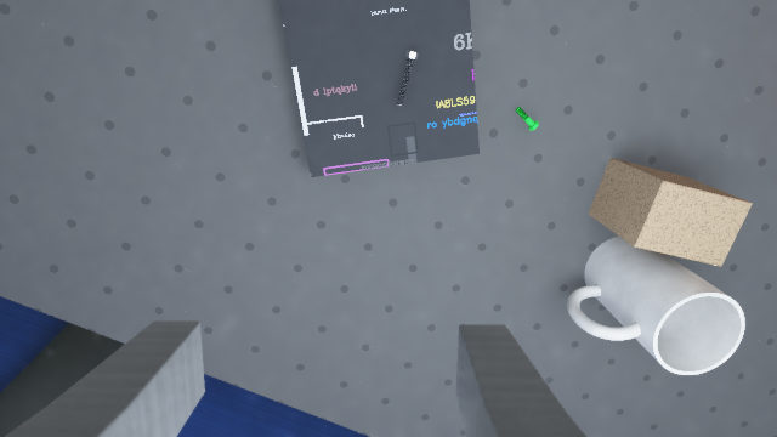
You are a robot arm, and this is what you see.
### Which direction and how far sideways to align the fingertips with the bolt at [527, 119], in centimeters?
12.3 cm to the right, roughly.

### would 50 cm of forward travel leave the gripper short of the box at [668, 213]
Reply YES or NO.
NO

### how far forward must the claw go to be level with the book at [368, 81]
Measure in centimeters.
29.9 cm or so.

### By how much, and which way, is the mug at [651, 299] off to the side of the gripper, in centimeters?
20.4 cm to the right or so.

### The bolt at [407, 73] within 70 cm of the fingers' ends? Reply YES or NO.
YES

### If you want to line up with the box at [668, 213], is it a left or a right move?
Right, that's it.

